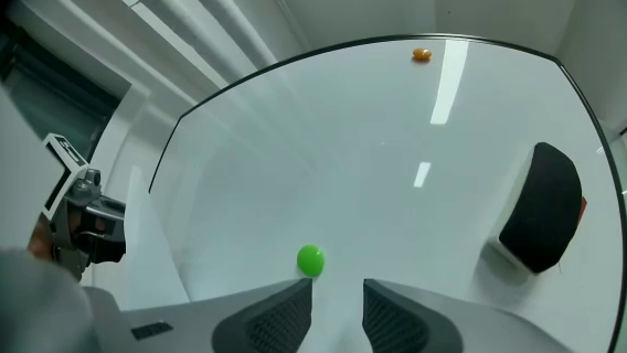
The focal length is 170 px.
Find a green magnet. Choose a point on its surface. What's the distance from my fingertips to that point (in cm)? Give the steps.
Where the fingertips would meet: at (325, 272), depth ≈ 10.7 cm
Green magnet: at (309, 260), depth ≈ 15.5 cm
Ahead = object depth − fingertip depth = 15.5 − 10.7 = 4.8 cm
Right of the fingertips ≈ -1.9 cm
Down from the fingertips ≈ 1.2 cm
Straight-line distance = √(ahead² + right² + down²) = √(4.8² + (-1.9)² + 1.2²) = 5.3 cm
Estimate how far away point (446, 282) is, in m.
0.117
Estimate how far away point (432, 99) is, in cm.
17.2
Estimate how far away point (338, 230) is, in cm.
16.2
